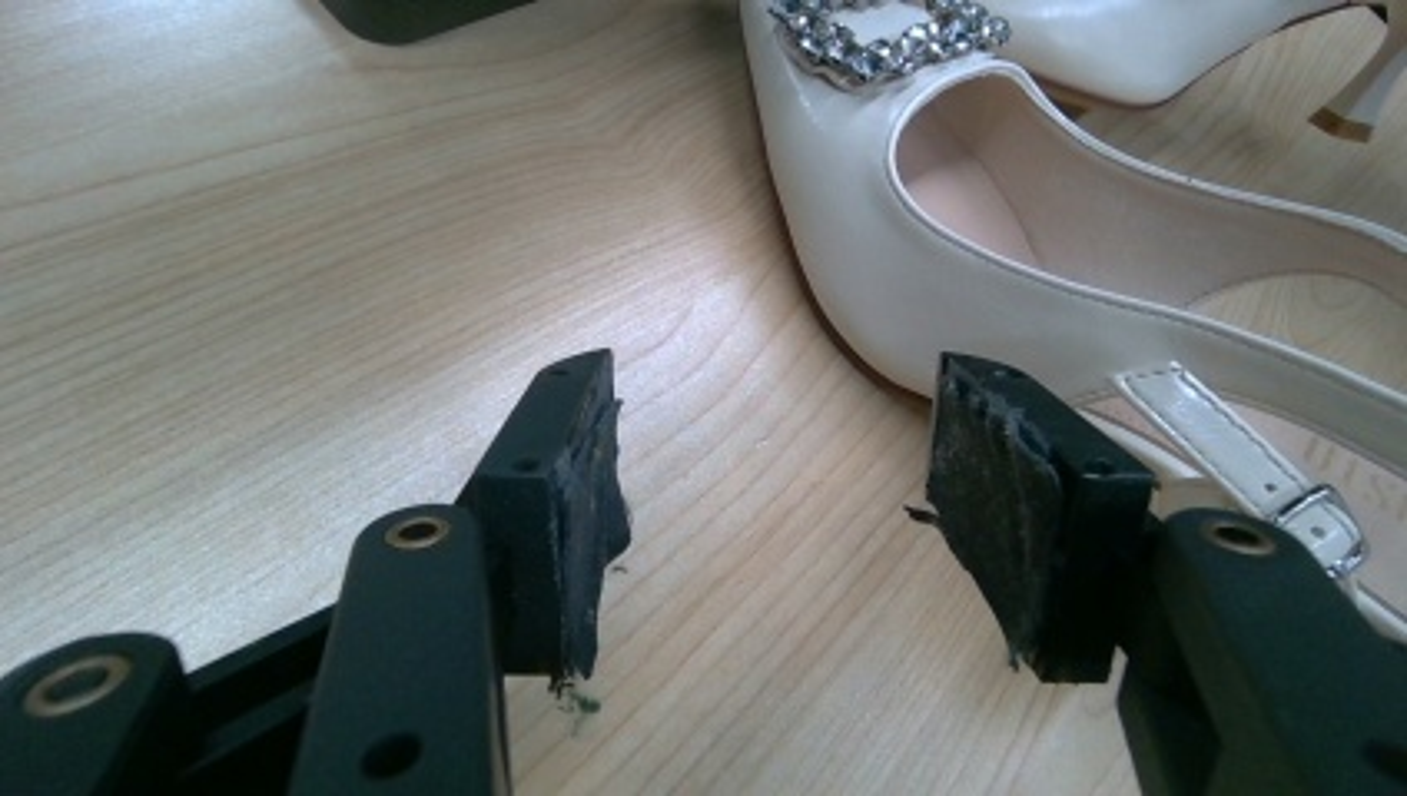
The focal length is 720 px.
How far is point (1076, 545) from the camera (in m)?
0.073
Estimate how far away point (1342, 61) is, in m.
0.367
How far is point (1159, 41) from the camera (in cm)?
21.3
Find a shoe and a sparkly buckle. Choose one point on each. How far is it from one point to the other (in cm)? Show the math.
Shoe: pixel (1063, 233), depth ≈ 19.1 cm
Sparkly buckle: pixel (954, 41), depth ≈ 17.2 cm
Gap in the image plane ≈ 5.5 cm
Depth gap = 19.1 − 17.2 = 1.9 cm
Distance = √(gap in the image plane² + depth gap²) = √(5.5² + 1.9²) = 5.8 cm
